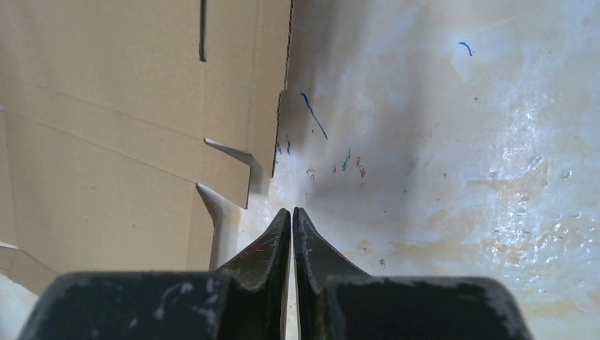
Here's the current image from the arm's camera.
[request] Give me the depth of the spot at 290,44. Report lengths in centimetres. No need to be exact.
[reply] ~14 centimetres.
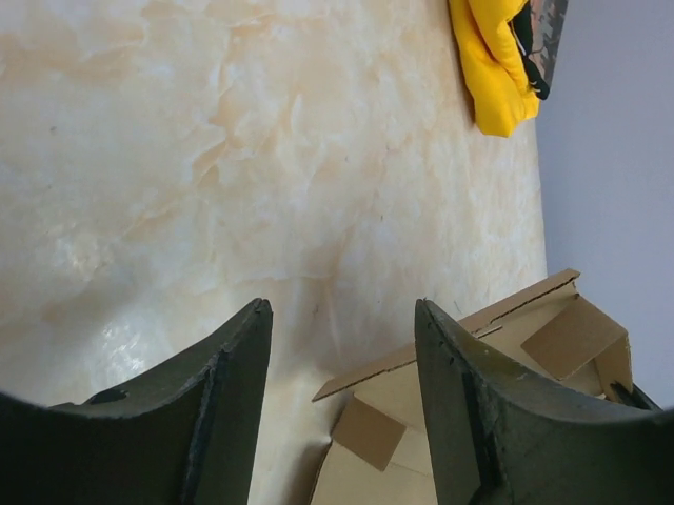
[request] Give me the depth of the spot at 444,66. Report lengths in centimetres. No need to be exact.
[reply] ~37 centimetres.
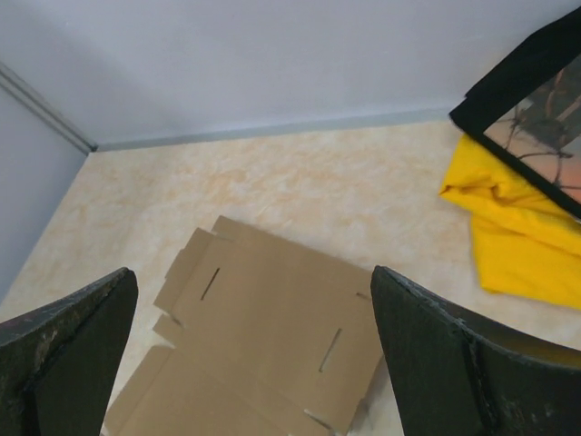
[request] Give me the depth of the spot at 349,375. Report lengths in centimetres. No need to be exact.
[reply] ~41 centimetres.
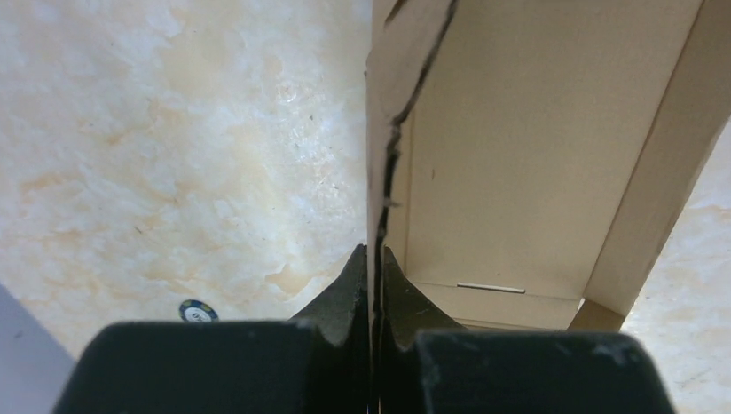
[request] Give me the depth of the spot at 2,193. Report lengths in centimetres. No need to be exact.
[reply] ~34 centimetres.
